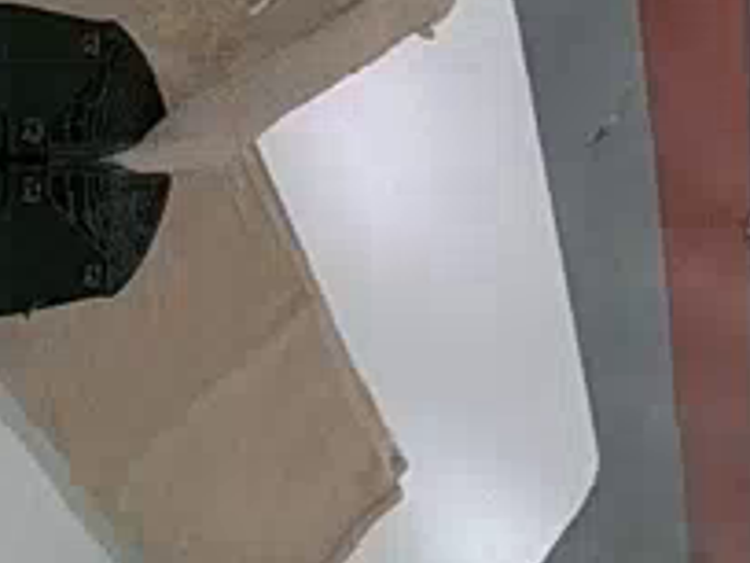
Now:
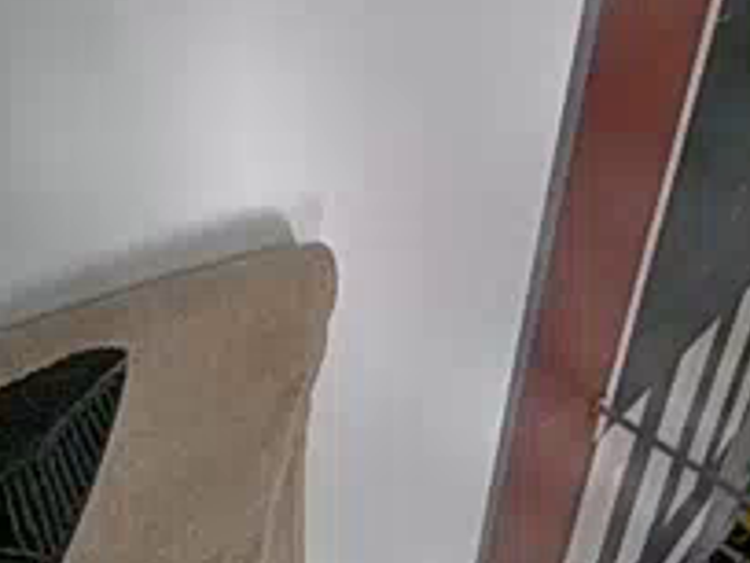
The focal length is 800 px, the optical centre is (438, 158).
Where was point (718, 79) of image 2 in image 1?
out of view
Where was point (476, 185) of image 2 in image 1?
out of view
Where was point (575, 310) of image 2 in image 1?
[694, 131]
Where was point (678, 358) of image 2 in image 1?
out of view
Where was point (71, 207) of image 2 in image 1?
out of view
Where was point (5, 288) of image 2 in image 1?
out of view
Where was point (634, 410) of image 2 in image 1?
out of view
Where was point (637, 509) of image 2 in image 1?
out of view
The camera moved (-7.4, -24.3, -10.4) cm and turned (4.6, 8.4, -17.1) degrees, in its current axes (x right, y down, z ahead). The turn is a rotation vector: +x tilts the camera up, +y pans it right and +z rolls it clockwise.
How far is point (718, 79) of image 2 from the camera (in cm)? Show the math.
Match in image 1: out of view, so can't triangulate
Estimated depth ~ 334.1 cm
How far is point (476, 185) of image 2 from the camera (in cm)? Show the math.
Match in image 1: out of view, so can't triangulate
Estimated depth ~ 55.5 cm
